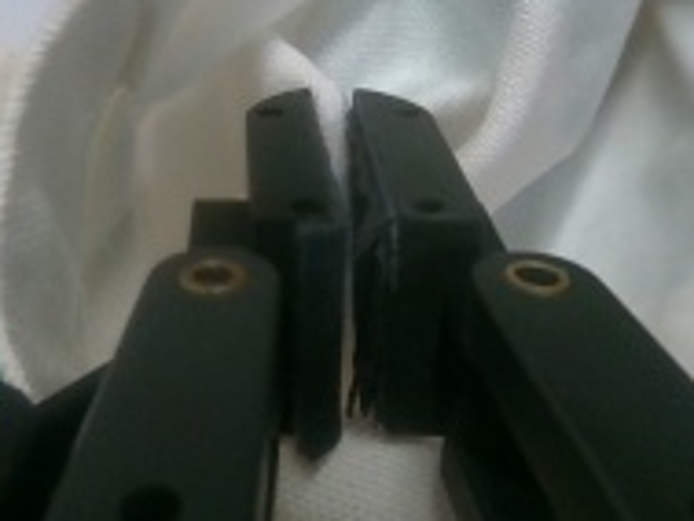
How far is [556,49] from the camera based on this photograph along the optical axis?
127 mm

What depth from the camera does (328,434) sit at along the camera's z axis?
9.2cm

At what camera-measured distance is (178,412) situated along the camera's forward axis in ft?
0.203

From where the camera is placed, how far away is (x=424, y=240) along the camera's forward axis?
0.278 feet

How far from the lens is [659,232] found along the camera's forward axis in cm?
17.1

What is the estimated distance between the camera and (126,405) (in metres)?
0.062

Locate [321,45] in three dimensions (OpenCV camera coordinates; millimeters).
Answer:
(-4, -36, 131)

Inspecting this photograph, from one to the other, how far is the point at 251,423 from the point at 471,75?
8.8 cm

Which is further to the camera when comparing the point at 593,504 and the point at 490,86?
the point at 490,86

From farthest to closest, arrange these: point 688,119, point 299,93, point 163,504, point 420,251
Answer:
1. point 688,119
2. point 299,93
3. point 420,251
4. point 163,504

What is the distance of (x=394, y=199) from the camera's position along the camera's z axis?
8.7 centimetres

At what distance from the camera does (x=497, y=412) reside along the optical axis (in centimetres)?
8.0

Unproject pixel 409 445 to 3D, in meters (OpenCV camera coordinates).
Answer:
(0.007, 0.021, 0.093)

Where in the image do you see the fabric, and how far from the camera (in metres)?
(361,34), 0.133 metres

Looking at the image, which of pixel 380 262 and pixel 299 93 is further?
pixel 299 93

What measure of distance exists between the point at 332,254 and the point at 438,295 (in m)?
0.012
